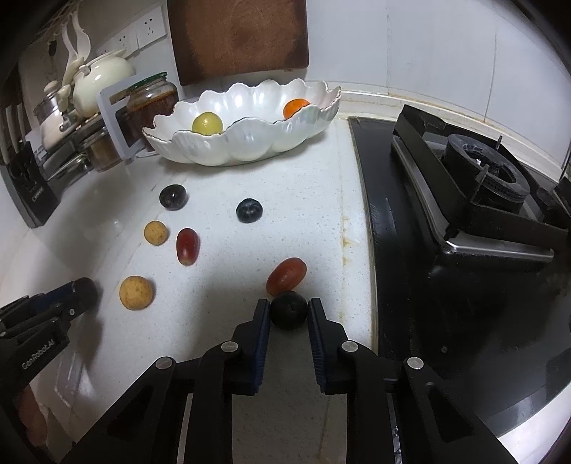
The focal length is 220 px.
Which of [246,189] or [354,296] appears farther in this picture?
[246,189]

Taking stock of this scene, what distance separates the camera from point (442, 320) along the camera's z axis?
108 mm

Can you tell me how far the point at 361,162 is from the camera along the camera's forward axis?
228 millimetres

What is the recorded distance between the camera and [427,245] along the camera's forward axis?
14.7 centimetres

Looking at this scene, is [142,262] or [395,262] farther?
[142,262]

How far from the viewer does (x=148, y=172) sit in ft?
0.911

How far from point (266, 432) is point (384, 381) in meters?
0.078

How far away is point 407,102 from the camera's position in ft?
1.033

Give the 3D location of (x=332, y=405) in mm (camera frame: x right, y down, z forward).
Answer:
(24, 85, 92)

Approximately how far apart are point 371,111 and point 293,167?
0.858 feet

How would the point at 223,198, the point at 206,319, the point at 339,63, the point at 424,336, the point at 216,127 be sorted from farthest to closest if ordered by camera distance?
the point at 339,63 > the point at 216,127 > the point at 223,198 > the point at 206,319 > the point at 424,336

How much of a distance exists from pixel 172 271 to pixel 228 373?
0.121 metres

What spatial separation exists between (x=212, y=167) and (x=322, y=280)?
0.199 m

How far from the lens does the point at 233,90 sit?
33.7cm

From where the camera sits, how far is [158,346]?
0.118 meters

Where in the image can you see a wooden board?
[238, 36]

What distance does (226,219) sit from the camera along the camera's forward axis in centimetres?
18.8

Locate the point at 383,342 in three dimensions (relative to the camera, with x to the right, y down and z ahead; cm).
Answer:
(5.3, 5.5, 10.7)
